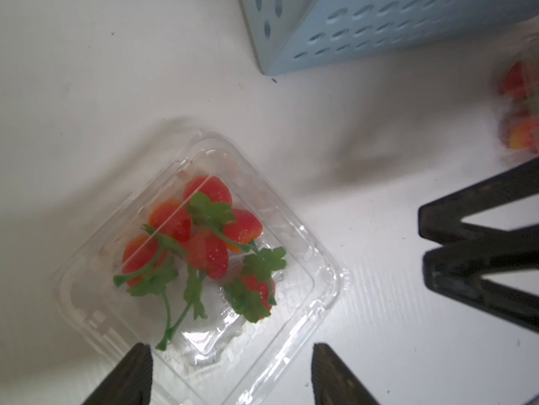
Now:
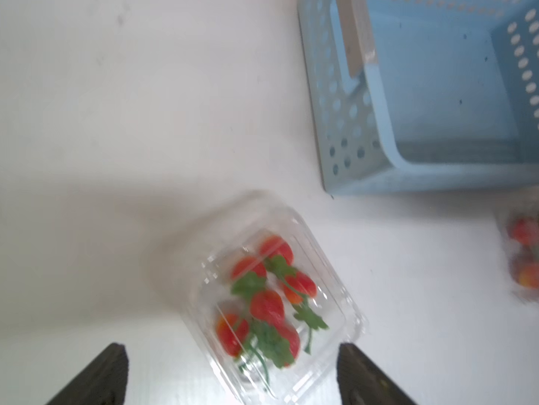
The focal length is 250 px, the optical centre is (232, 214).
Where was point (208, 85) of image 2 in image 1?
out of view
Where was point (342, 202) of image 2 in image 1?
[288, 84]
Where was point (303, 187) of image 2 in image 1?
[231, 71]
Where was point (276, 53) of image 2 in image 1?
out of view
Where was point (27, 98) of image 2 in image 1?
out of view
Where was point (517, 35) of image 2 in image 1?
out of view
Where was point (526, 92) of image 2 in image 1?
out of view
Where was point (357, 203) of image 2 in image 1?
[310, 82]
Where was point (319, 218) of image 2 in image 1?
[259, 113]
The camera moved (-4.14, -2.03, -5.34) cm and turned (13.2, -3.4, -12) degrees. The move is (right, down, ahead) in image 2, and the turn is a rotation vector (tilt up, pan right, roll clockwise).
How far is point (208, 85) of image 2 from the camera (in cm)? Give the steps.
Same point in image 1: out of view, so can't triangulate
Estimated depth ~ 22.0 cm
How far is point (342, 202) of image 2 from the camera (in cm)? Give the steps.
Same point in image 1: (288, 84)
Lens distortion: small, but non-square pixels can throw off triangulation
Estimated depth ~ 22.7 cm
